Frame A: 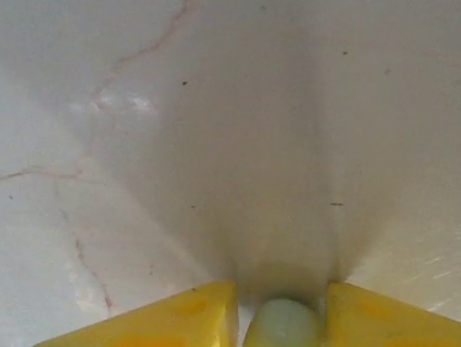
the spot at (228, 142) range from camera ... 73 millimeters
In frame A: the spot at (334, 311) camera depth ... 84 millimeters
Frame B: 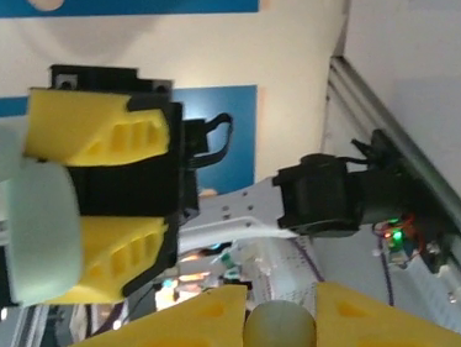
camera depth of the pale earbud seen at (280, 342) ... 88 millimeters
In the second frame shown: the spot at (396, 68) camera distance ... 555 millimeters
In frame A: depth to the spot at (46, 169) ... 84 millimeters
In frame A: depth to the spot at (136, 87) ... 70 millimeters
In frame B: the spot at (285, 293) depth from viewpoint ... 901 millimeters
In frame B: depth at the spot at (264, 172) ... 909 millimeters
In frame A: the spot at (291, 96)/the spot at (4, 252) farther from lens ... The spot at (4, 252)
